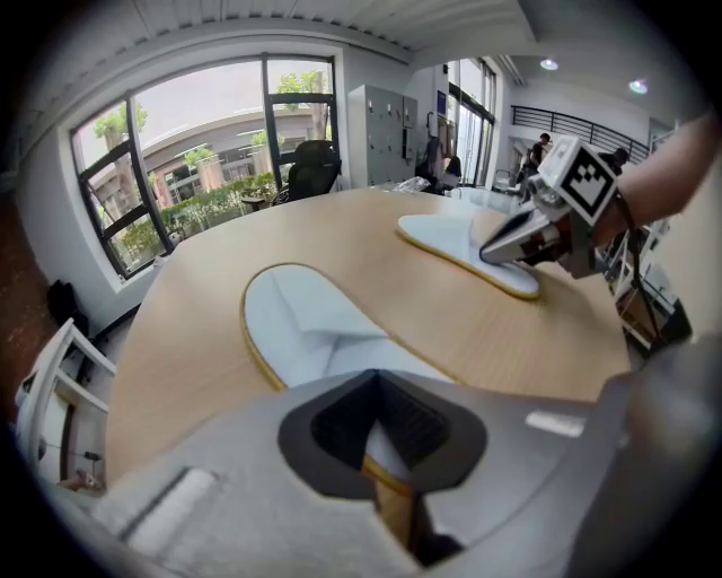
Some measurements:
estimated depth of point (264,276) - 18 cm
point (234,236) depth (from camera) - 37 cm
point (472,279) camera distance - 19 cm
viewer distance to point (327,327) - 13 cm
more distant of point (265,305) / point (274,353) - Point (265,305)
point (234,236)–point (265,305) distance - 36 cm
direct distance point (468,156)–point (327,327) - 588 cm
